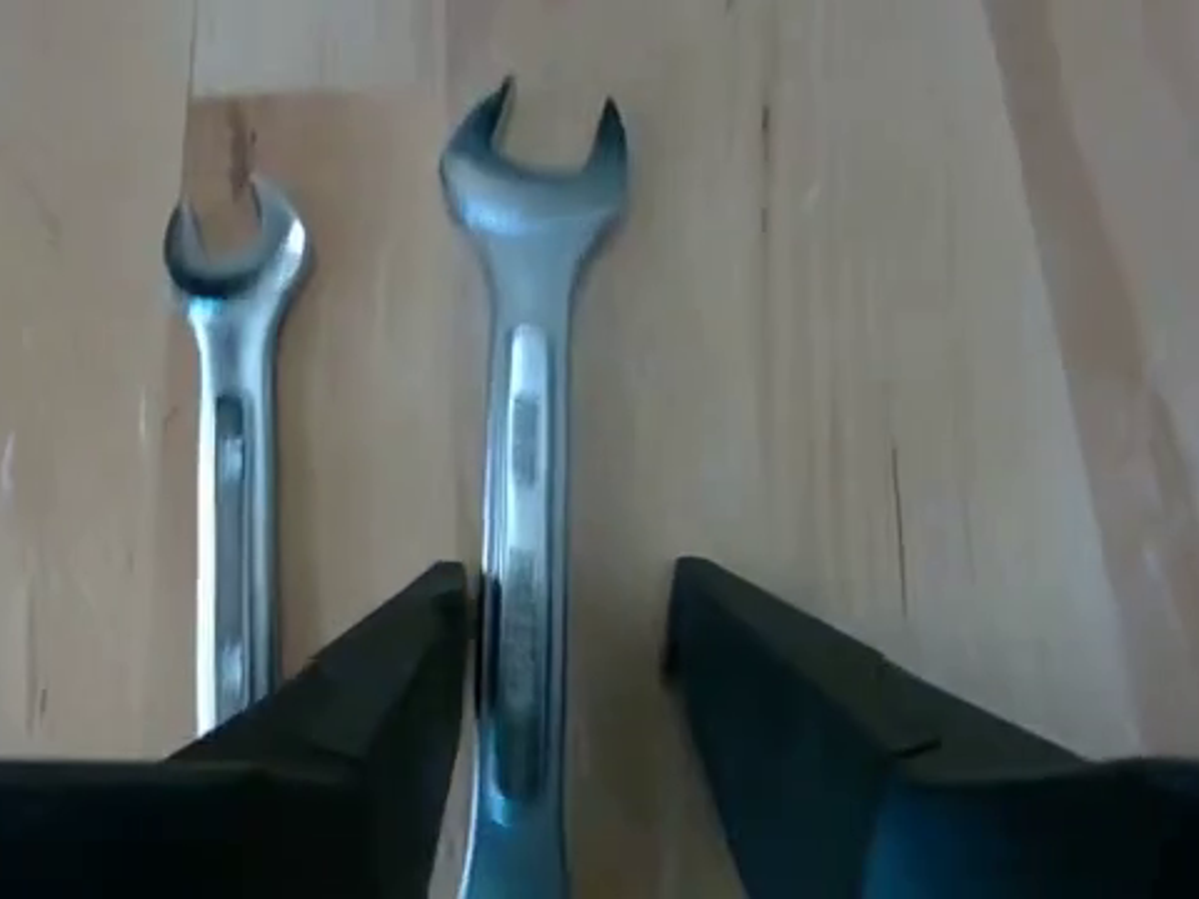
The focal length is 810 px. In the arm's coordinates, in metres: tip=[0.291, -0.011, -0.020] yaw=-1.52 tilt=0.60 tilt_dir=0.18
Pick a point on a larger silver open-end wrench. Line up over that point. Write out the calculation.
Larger silver open-end wrench: pixel (523, 428)
Going straight down, the gripper lands at: (581, 597)
Gap right in the image ≈ -0.007 m
Gap up in the image ≈ 0.019 m
Image right, in the arm's axes = (cos(yaw), sin(yaw)) = (cos(-1.52), sin(-1.52)) = (0.051, -0.999)
Image up, in the arm's axes = (-sin(yaw), cos(yaw)) = (0.999, 0.051)
Move = gap right · image right + gap up · image up = -0.007 · (0.051, -0.999) + 0.019 · (0.999, 0.051) = (0.019, 0.008) m
Goal = tip + move = (0.291, -0.011) + (0.019, 0.008) = (0.310, -0.003) m
Length of the move = √(0.019² + 0.008²) = 0.021 m
Lined up already (within 0.02 m)? 0.021 ≥ 0.02, so no
